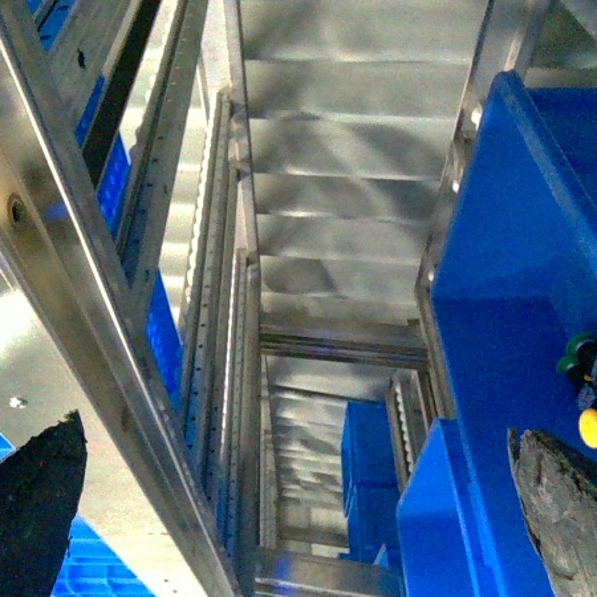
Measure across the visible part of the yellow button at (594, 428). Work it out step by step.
Actual size ≈ 3.7 cm
Opposite edges: (594, 410), (594, 447)
Apparent size = 447 − 410 = 37 px
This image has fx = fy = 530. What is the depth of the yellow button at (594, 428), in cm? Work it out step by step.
Depth = focal length × actual size ÷ apparent size = 530 × 3.7 ÷ 37 = 53.0 cm
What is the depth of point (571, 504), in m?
0.082
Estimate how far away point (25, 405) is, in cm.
28.1
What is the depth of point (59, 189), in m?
0.187
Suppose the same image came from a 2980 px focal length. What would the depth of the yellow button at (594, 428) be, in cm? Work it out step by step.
Depth = focal length × actual size ÷ apparent size = 2980 × 3.7 ÷ 37 = 298.0 cm
